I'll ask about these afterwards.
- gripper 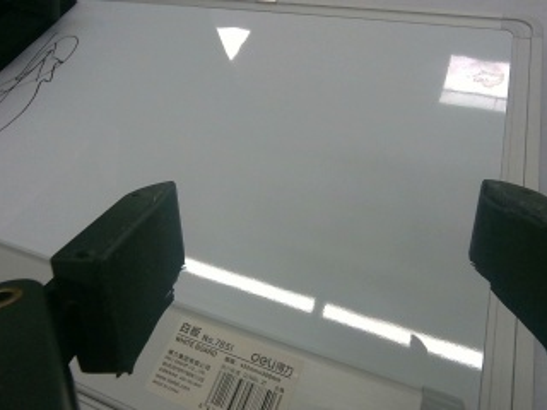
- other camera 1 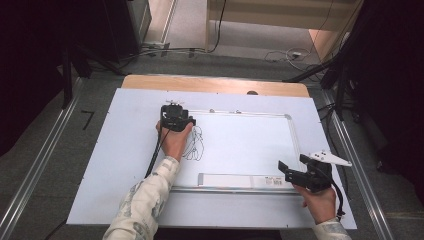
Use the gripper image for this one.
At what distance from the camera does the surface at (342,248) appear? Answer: Close to 17.2 cm.
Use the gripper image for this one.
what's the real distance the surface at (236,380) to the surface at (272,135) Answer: My estimate is 13.4 cm.
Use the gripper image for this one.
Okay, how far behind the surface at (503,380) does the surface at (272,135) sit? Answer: My estimate is 9.1 cm.
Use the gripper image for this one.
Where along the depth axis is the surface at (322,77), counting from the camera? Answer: The depth is 24.3 cm.
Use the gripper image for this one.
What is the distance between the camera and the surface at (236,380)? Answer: Looks like 14.5 cm.
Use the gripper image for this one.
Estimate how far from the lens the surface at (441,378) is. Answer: It's 13.5 cm away.
